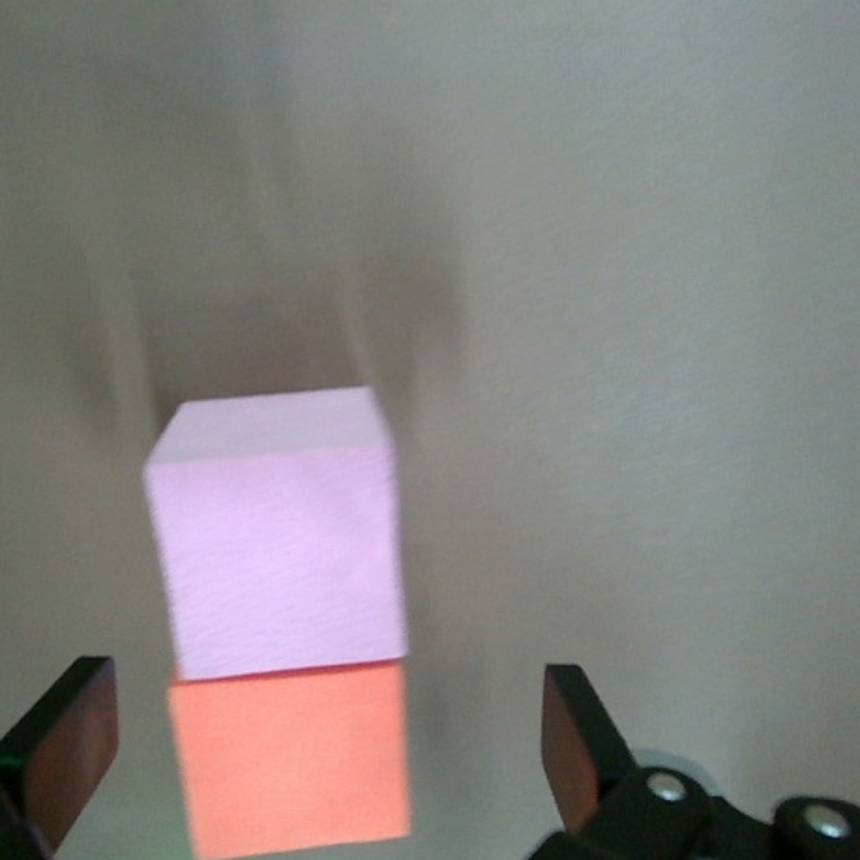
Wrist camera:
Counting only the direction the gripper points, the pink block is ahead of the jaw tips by 1.2 cm.
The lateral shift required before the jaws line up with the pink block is 1.5 cm left.
